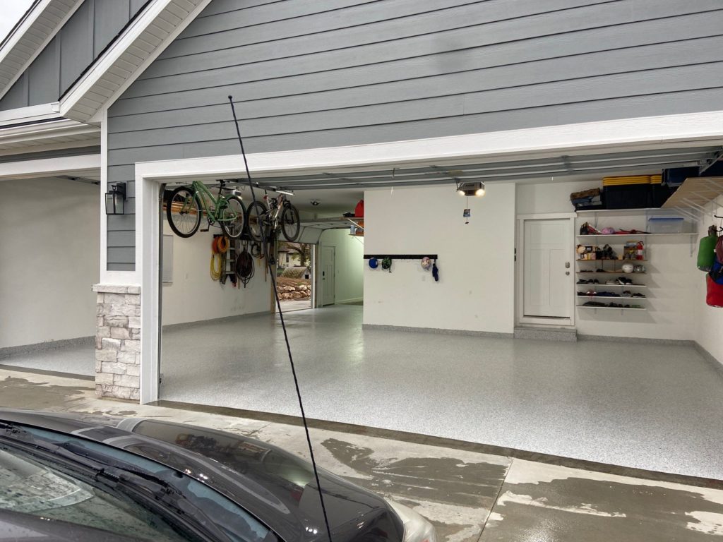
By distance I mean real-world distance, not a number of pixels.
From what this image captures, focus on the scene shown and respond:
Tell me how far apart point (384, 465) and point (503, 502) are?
0.79 meters

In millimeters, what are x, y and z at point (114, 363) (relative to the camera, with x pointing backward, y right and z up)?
(-4605, -2330, -877)

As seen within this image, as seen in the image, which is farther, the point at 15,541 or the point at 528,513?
the point at 528,513

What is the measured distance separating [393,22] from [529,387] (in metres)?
3.80

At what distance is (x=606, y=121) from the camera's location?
3035 millimetres

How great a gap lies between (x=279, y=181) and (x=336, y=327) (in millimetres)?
4401

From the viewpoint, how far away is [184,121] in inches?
174

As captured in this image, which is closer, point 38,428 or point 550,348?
point 38,428

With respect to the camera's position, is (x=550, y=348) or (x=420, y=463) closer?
(x=420, y=463)

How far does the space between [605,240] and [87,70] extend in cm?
799

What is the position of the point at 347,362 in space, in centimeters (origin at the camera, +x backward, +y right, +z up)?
(-648, -19, -121)

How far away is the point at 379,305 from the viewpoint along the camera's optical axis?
388 inches

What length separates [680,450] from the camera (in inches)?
135

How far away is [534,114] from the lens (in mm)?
3236

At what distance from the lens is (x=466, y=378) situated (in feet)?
18.4

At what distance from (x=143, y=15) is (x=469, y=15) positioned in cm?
275

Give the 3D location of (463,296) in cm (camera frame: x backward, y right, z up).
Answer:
(-916, 192, -47)

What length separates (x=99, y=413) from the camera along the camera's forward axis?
4148 millimetres

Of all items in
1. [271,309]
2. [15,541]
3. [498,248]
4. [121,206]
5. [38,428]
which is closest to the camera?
[15,541]

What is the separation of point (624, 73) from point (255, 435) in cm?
346

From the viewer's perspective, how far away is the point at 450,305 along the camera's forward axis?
927cm

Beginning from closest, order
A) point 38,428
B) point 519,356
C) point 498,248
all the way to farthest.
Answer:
point 38,428 → point 519,356 → point 498,248

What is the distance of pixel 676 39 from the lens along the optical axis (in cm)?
287
